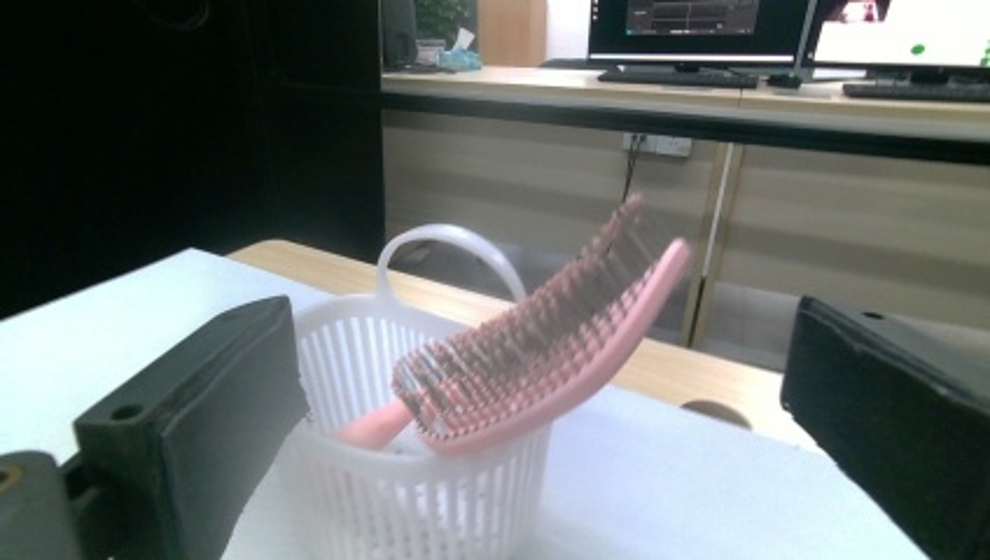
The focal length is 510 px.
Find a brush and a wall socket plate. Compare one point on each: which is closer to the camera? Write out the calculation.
Brush: at (489, 381), depth ≈ 17.0 cm
Wall socket plate: at (675, 150), depth ≈ 129.2 cm
Depths: 17.0 < 129.2
Closer to the camera: brush
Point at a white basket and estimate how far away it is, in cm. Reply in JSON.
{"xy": [400, 502], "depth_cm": 18.4}
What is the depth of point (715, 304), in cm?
147.1
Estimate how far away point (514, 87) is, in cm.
138.4
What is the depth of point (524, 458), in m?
0.198
